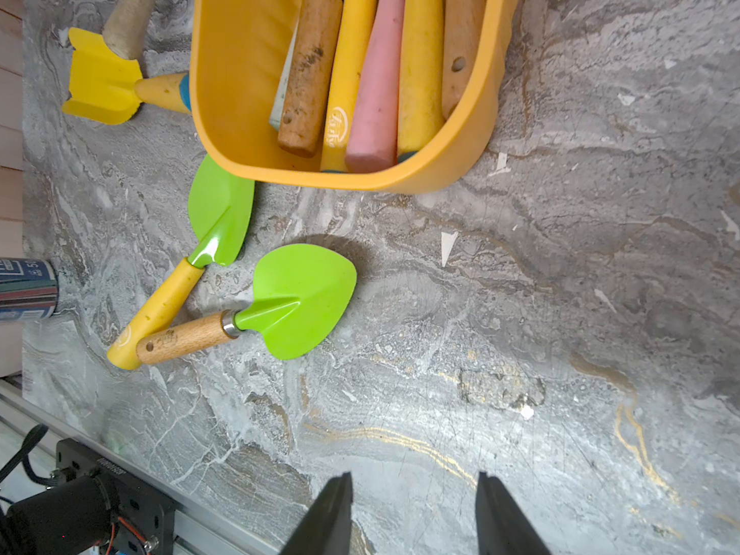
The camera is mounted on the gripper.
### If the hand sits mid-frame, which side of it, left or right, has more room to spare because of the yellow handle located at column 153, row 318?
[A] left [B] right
B

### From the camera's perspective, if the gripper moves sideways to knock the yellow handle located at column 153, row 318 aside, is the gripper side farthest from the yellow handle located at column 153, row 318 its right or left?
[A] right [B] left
A

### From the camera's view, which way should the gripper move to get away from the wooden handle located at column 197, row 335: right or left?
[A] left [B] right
B

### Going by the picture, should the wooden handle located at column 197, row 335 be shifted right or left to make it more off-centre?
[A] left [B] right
A

